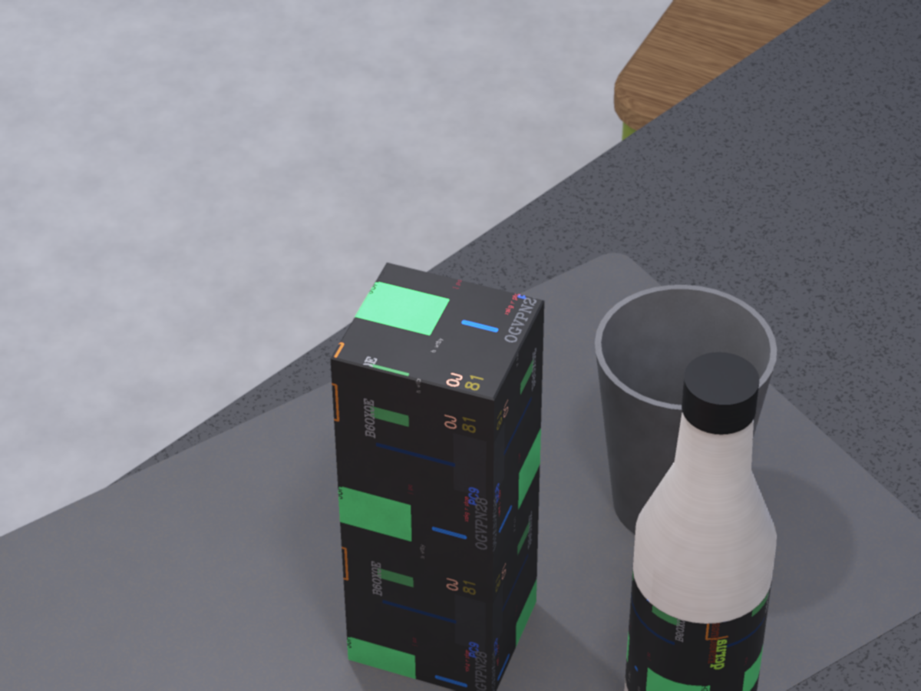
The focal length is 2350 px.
**Estimate the distance between the camera and the bottle near (x=704, y=546). (in centimeters)**
around 97.2 centimetres

**camera to the box near (x=439, y=475) distance pls
(in centimeters)**
around 101.5 centimetres

**In this image, is pixel (x=674, y=414) over 68 centimetres away from the camera?**
yes

**Which is nearer to the camera, would you say: pixel (x=385, y=669) or pixel (x=237, y=278)?**
pixel (x=385, y=669)

**How far is the bottle near (x=704, y=546) away from the box near (x=439, y=475), in centimeters?**
around 12.1 centimetres

**Could you estimate how far pixel (x=394, y=490) is from the camera, in centimeters?**
around 103.2 centimetres

**How much is the distance from pixel (x=674, y=414) to pixel (x=394, y=490), in centimeters?**
around 14.8 centimetres

**How much larger is the depth of pixel (x=544, y=16) than that of pixel (x=763, y=572), in centimeters?**
around 184.4 centimetres

